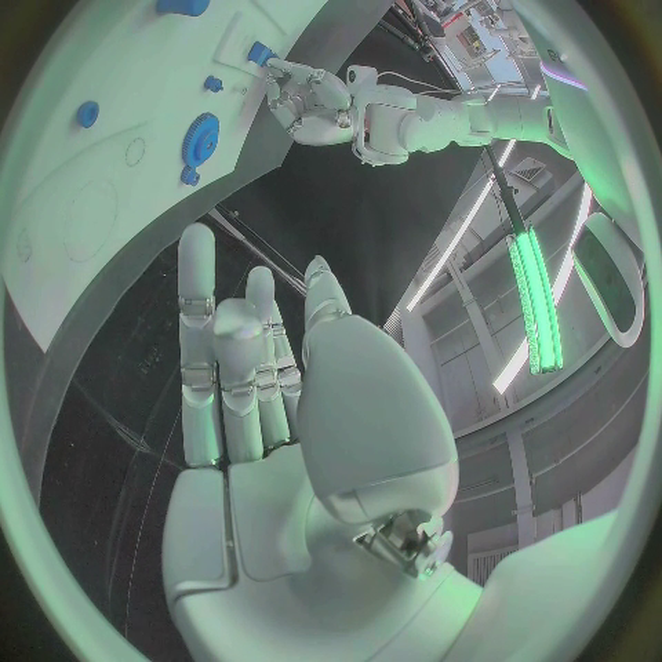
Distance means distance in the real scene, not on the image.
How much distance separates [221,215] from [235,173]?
680mm

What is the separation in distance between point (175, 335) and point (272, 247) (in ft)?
2.18

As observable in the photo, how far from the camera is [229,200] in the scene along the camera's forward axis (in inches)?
34.16

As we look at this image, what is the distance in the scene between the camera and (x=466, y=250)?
8.114 ft

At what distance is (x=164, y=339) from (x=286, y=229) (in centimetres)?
79.2

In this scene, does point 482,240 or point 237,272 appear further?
point 482,240

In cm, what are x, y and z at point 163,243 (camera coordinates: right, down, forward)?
(-25.1, -10.8, 21.2)

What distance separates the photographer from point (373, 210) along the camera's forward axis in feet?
3.51

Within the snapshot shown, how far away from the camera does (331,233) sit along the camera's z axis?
1096 mm

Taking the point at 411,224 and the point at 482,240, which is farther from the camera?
the point at 482,240

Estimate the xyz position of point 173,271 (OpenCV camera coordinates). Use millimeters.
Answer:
(-622, -194, 599)

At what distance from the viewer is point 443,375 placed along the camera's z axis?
2331 mm

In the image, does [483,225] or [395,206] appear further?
[483,225]

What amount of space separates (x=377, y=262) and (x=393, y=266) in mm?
140

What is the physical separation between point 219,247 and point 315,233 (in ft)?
1.84

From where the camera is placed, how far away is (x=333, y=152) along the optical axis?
34.61 inches

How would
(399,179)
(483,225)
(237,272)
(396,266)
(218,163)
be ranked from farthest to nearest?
(483,225)
(396,266)
(399,179)
(237,272)
(218,163)

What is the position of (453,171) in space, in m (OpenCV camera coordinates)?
(0.962, -0.952, 1.003)

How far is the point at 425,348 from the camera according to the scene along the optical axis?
2.43 meters

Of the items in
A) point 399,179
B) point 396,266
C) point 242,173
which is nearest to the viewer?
point 242,173

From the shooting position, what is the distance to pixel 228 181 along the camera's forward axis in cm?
31.8

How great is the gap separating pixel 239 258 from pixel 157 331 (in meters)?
0.45

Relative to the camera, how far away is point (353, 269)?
4.035 feet
